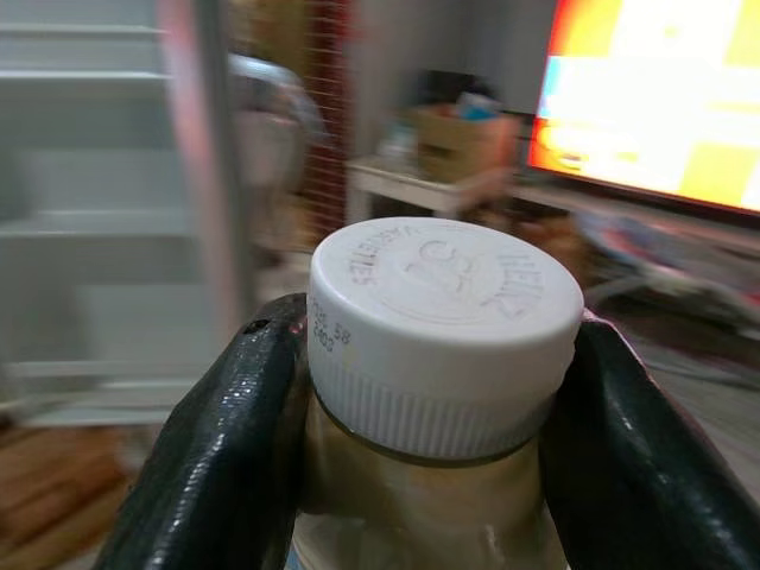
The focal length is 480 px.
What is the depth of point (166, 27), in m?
0.538
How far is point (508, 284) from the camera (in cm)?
6.7
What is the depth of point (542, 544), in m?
0.073
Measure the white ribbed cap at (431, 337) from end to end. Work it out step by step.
Actual size ≈ 3.5 cm
Endpoints: (308, 311), (566, 366)
Size in the image = √((566 - 308)² + (366 - 311)²) = 264 px
